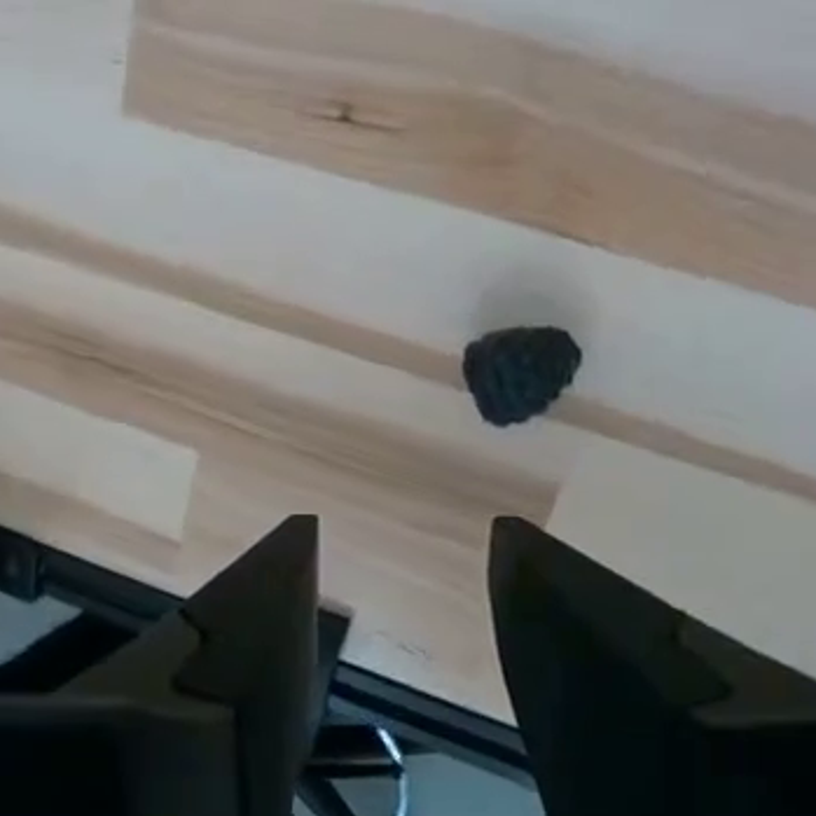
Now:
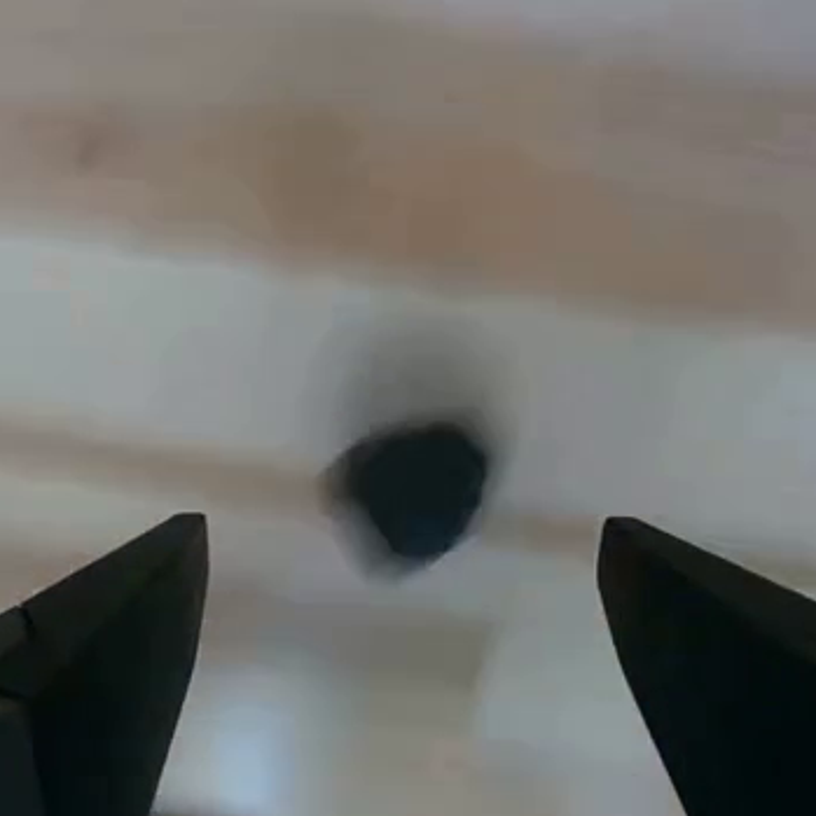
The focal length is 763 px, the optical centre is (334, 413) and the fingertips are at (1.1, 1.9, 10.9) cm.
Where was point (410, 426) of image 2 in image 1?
[519, 330]
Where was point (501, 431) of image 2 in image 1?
[583, 342]
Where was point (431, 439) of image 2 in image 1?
[534, 338]
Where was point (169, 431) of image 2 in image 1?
[356, 312]
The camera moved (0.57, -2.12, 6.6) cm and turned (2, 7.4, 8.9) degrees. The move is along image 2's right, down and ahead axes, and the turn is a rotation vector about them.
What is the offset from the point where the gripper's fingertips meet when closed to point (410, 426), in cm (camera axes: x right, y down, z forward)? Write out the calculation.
In image 1: (519, 330)
Lens distortion: small
With the camera's turn undone = (519, 330) rotated by (-2, -7.4, -8.9) degrees = (405, 339)
Shift in y = 339 - 426 = -87 px
Pixels from centre = 339 - 413 = -74 px
Depth = (focal length · move down - pixels from centre · move ahead) / shift = (763 · (-2.12) - (-74) · 6.6) / (-87) = (-1617.56 - (-488.4)) / (-87) = -1129.16 / (-87) = 13.0 cm
Right of the camera = (x - centre x) · depth / focal length = (410 - 334) · 13.0 / 763 = 1.3 cm
Down from the camera = (y - centre y) · depth / focal length = (426 - 413) · 13.0 / 763 = 0.2 cm
From the fingertips = (right, down, depth) - fingertips = (1.3, 0.2, 13.0) - (1.1, 1.9, 10.9) = (0.2, -1.7, 2.1) cm
Would the fingertips close on that exact spot? no
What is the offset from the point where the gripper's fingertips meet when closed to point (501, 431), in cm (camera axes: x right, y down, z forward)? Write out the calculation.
In image 1: (583, 342)
Lens distortion: small
With the camera's turn undone = (583, 342) rotated by (-2, -7.4, -8.9) degrees = (466, 342)
Shift in y = 342 - 431 = -89 px
Pixels from centre = 342 - 413 = -71 px
Depth = (focal length · move down - pixels from centre · move ahead) / shift = (763 · (-2.12) - (-71) · 6.6) / (-89) = (-1617.56 - (-468.6)) / (-89) = -1148.96 / (-89) = 12.9 cm
Right of the camera = (x - centre x) · depth / focal length = (501 - 334) · 12.9 / 763 = 2.8 cm
Down from the camera = (y - centre y) · depth / focal length = (431 - 413) · 12.9 / 763 = 0.3 cm
From the fingertips = (right, down, depth) - fingertips = (2.8, 0.3, 12.9) - (1.1, 1.9, 10.9) = (1.7, -1.6, 2.0) cm
Would the fingertips close on that exact spot? no
